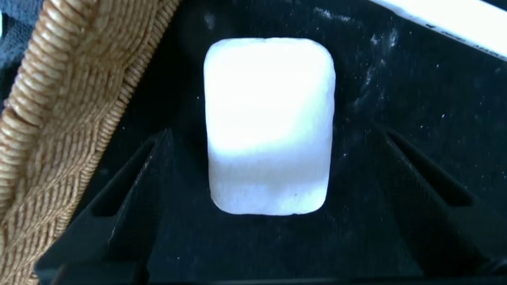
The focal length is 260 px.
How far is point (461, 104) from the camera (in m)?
0.133
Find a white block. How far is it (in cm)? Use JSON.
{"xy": [269, 126], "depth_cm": 11.6}
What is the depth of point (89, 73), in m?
0.093
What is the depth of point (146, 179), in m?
0.090
